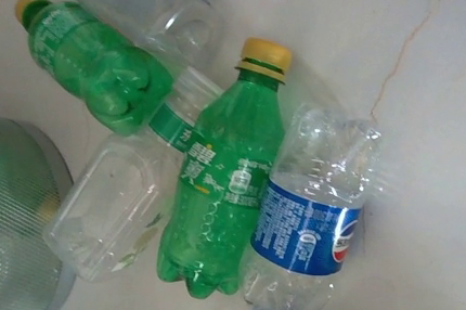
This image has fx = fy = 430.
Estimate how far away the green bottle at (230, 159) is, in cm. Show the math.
Actual span ≈ 14.7 cm
Edges: (190, 293), (260, 60)
Span in the image = √((260 − 190)² + (293 − 60)²) = 243 px
Depth = focal length × actual span / span in the image = 430 × 14.7 / 243 = 26.0 cm
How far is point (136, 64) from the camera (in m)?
0.296
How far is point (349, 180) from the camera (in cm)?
22.1
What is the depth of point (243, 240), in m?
0.262
